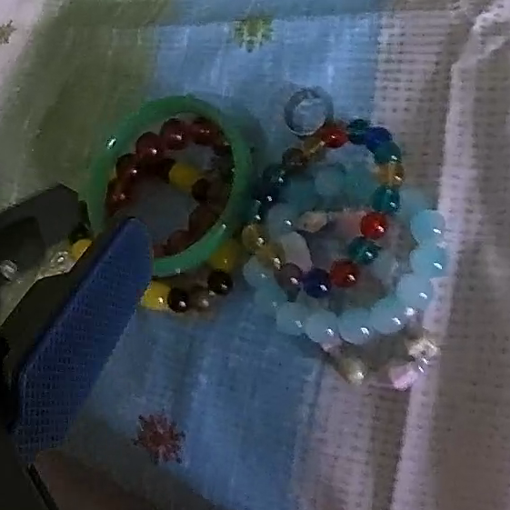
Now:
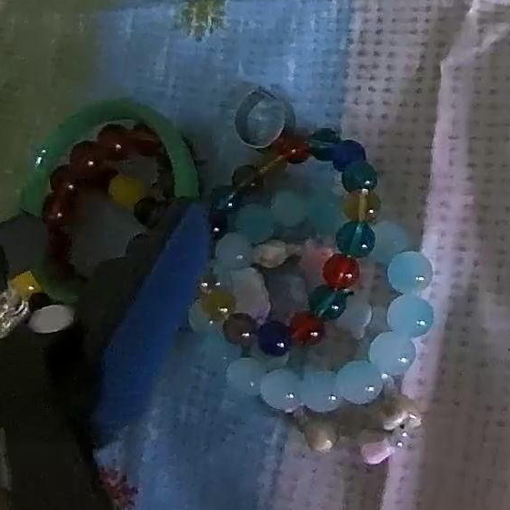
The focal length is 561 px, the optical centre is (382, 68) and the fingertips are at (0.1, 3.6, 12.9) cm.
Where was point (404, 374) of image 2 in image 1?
[424, 309]
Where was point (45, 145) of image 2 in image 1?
[111, 136]
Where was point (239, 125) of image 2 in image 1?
[287, 118]
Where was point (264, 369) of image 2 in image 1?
[307, 311]
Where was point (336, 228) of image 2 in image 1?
[369, 195]
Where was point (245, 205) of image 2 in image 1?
[293, 180]
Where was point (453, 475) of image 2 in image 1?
[465, 398]
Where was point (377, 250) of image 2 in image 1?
[401, 211]
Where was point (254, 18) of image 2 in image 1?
[297, 33]
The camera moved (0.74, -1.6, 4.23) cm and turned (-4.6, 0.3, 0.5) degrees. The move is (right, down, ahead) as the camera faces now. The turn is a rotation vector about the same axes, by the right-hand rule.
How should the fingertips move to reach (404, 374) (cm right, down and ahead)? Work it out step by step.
Match in image 1: (424, 309)
Lens distortion: too large to triangulate
Depth by eye ≈ 13.2 cm
Right of the camera ≈ 0.6 cm
Down from the camera ≈ 8.0 cm
From the fingertips = (right, down, depth) - fingertips = (0.6, 8.0, 13.2) - (0.1, 3.6, 12.9) = (0.5, 4.4, 0.3) cm
Is that point where the fingertips would close? no
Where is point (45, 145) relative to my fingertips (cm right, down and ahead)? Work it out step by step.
Match in image 1: (111, 136)
Lens distortion: too large to triangulate
Depth by eye ≈ 18.0 cm
Right of the camera ≈ -12.5 cm
Down from the camera ≈ 2.8 cm
From the fingertips = (right, down, depth) - fingertips = (-12.5, 2.8, 18.0) - (0.1, 3.6, 12.9) = (-12.6, -0.8, 5.1) cm
Is that point where the fingertips would close? no
